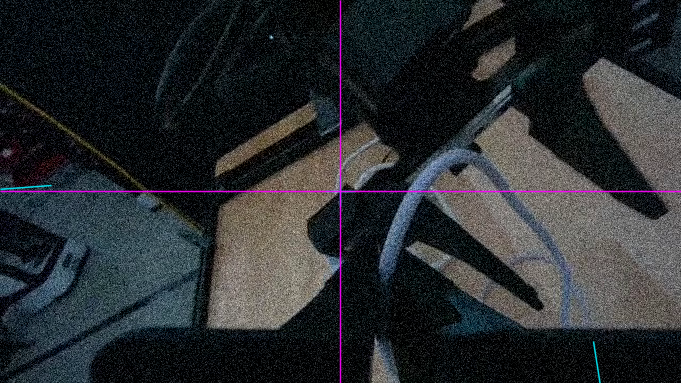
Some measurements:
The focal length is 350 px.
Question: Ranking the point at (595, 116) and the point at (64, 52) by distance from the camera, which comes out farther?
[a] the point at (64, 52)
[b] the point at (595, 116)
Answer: [a]

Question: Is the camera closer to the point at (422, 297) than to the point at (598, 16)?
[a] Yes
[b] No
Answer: [a]

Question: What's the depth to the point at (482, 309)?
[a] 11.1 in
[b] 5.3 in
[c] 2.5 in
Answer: [c]

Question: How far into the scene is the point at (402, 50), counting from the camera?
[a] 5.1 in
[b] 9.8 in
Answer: [a]

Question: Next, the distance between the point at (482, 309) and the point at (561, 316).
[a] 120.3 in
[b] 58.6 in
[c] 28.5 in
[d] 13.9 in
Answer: [d]

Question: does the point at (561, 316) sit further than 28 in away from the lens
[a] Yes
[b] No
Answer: [b]

